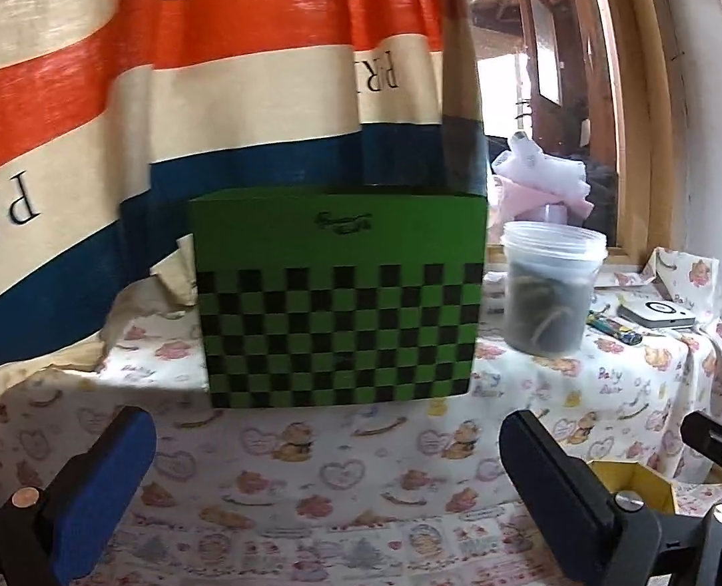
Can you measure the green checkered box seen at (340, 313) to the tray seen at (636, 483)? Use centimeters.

Roughly 33.9 cm

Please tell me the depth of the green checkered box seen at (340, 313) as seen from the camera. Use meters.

Roughly 0.238 m

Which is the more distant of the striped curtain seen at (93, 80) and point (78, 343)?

Point (78, 343)

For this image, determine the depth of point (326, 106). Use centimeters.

Roughly 31.0 cm

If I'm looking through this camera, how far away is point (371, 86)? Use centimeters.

Roughly 34.9 cm

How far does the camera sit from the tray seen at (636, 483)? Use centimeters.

Roughly 30.2 cm

